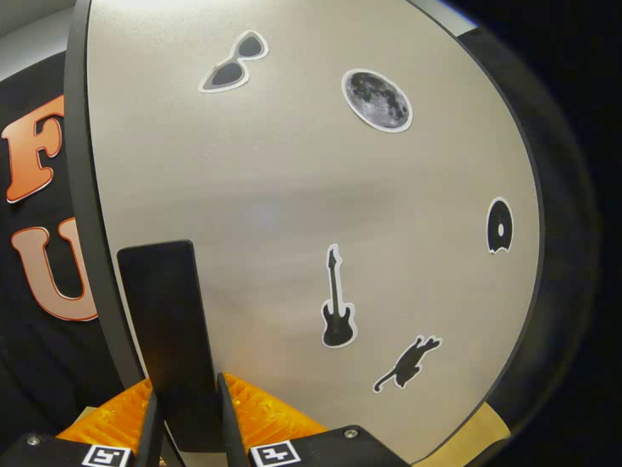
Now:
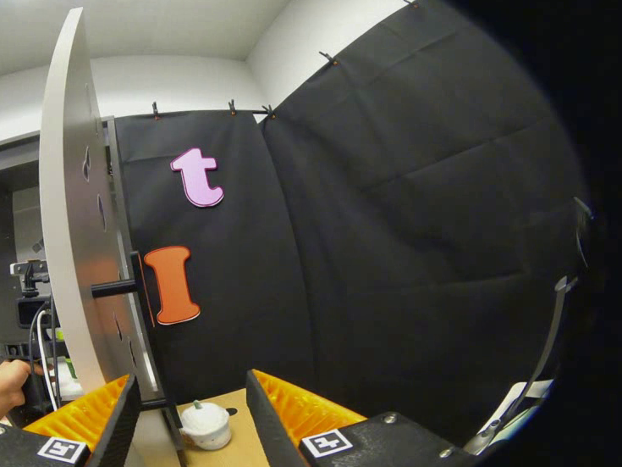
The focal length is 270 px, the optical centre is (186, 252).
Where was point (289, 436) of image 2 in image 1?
on the gripper
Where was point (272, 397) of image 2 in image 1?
on the gripper
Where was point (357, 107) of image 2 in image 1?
out of view
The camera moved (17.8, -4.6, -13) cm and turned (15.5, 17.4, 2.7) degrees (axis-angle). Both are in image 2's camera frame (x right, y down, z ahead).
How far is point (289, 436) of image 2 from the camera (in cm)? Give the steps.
In image 1: it moves with the camera, so can't triangulate
Depth by eye ≈ 7.5 cm
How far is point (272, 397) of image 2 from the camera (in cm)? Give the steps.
In image 1: it moves with the camera, so can't triangulate
Depth by eye ≈ 11.0 cm
